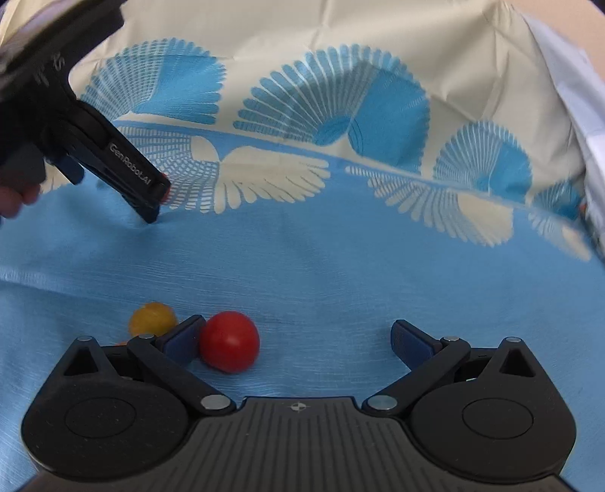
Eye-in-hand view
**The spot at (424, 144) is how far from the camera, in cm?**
37.3 centimeters

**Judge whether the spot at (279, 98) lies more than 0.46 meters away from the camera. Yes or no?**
no

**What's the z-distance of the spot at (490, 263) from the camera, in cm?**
24.4 centimeters

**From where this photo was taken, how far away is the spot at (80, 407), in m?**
0.043 meters

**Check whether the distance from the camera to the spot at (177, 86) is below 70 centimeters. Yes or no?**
yes

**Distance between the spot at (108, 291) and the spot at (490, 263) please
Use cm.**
33.2 centimeters

